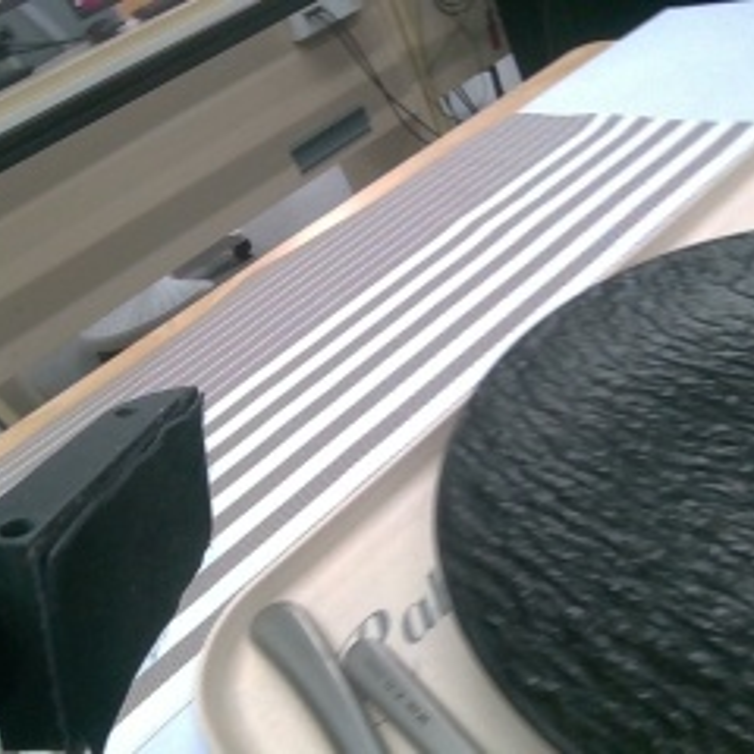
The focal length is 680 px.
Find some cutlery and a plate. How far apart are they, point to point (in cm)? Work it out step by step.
Cutlery: pixel (340, 686), depth ~ 19.4 cm
Plate: pixel (733, 391), depth ~ 21.1 cm
Difference in the image plane ~ 14.6 cm
Depth difference = 21.1 - 19.4 = 1.7 cm
Total distance = sqrt(difference in the image plane**2 + depth difference**2) = sqrt(14.6**2 + 1.7**2) = 14.7 cm
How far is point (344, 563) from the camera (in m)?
0.235
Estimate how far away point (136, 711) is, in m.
0.221
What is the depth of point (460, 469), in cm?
21.6
